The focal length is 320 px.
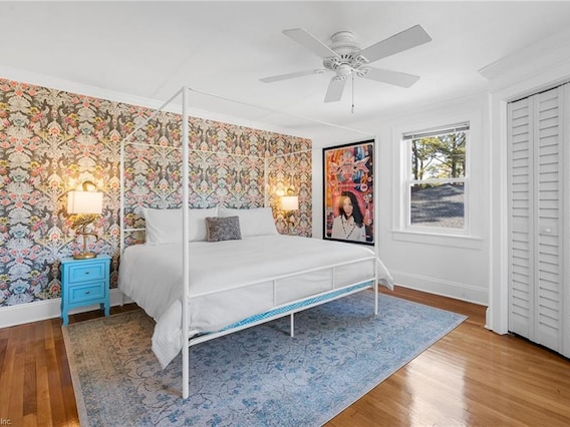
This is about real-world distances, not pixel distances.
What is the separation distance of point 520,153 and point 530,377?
67.3 inches

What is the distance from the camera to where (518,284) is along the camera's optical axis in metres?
2.66

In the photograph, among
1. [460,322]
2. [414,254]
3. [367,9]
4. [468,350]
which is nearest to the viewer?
[367,9]

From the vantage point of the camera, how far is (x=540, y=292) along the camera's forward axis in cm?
247

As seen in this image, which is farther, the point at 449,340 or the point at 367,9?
the point at 449,340

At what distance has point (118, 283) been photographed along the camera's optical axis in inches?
139

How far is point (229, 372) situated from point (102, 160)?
268 centimetres

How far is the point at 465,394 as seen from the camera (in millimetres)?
1915

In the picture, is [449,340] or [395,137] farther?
[395,137]

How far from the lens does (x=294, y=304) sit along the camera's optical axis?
253cm

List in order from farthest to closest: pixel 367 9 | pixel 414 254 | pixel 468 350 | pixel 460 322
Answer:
pixel 414 254 → pixel 460 322 → pixel 468 350 → pixel 367 9

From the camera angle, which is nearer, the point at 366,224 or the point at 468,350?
the point at 468,350

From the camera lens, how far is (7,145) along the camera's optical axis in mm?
3081

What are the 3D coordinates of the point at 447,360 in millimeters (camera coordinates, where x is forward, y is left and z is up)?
(2334, -1203, -1089)

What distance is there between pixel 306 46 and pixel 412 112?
269 centimetres

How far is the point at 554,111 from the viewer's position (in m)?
2.35

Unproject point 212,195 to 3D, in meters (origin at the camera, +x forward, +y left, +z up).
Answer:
(4.43, 0.98, 0.24)

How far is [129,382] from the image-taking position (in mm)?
2108

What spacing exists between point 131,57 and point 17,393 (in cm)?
253

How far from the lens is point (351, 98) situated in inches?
147

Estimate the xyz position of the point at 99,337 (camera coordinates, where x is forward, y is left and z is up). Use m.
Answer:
(2.80, 1.57, -1.05)

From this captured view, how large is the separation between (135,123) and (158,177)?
2.16ft

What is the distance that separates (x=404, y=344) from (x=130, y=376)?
2.04 metres
